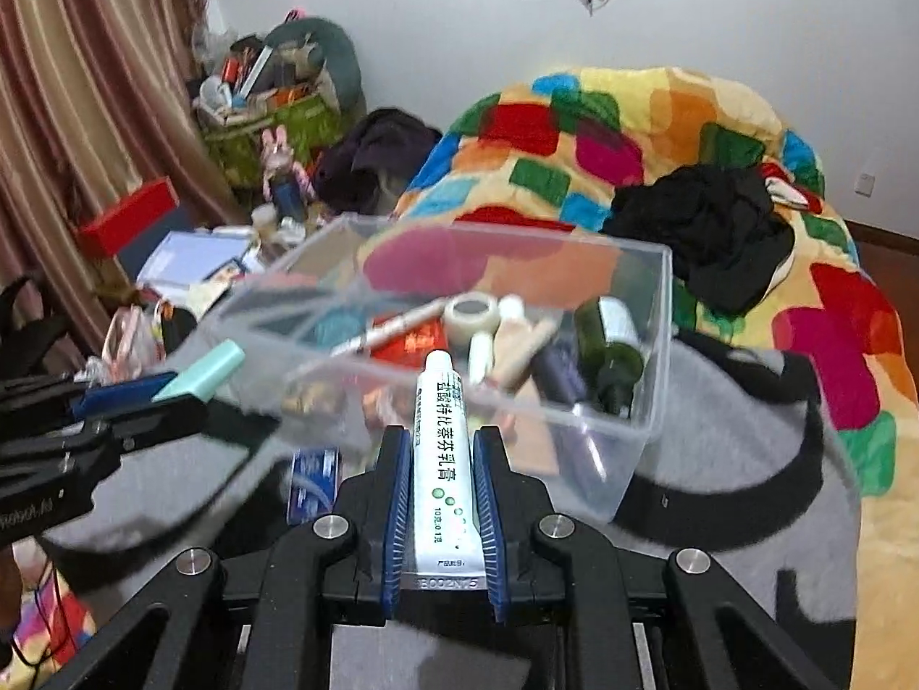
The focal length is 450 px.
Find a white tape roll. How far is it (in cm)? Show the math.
Location: (471, 312)
Edge pixels: (445, 325), (498, 312)
Size in pixels = √((498 - 445)² + (325 - 312)²) = 55 px
Real size ≈ 3.7 cm
Depth = focal length · real size / size in pixels = 450 · 3.7 / 55 = 30.3 cm
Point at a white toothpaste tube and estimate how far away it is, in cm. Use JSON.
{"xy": [446, 558], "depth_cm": 8.3}
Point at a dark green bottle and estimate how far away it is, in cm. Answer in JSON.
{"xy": [611, 362], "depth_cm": 23.7}
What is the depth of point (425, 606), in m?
0.170
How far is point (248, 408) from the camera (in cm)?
29.1
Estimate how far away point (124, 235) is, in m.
0.927
